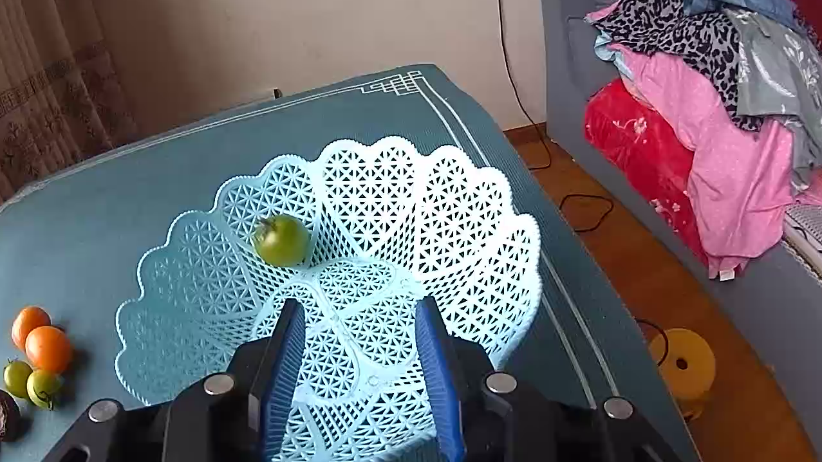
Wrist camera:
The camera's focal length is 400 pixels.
From the camera's view, does the pale blue lattice basket at column 429, row 195 sit to the right or to the left of the green tomato at column 282, row 239?
Answer: Right.
Please say whether the green tomato at column 282, row 239 is too wide for gripper fingers that open to 2 cm.
Answer: Yes.
